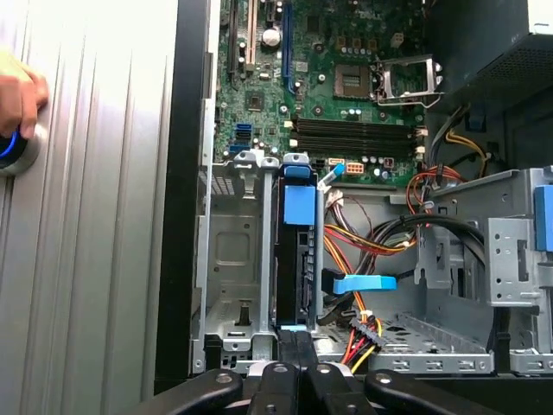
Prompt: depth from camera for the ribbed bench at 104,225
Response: approx. 14.6 in

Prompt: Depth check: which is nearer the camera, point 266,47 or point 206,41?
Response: point 206,41

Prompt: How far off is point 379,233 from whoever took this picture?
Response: approx. 13.3 in

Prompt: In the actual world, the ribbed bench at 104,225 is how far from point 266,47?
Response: approx. 10.5 in

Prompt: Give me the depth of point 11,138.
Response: approx. 13.5 in

